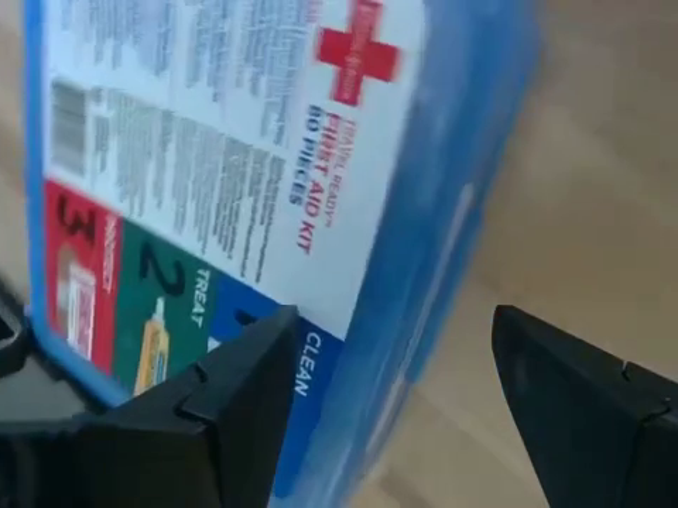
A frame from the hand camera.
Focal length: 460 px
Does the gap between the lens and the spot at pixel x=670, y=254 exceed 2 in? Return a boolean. True
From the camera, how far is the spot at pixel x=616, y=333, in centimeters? 11.2 cm.
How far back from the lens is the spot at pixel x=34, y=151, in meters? 0.154 m.
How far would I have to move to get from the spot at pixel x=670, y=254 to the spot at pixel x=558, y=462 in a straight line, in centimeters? 5.8 cm.
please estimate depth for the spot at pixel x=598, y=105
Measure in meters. 0.102 m.
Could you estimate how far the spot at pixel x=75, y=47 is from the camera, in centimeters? 13.4 cm.
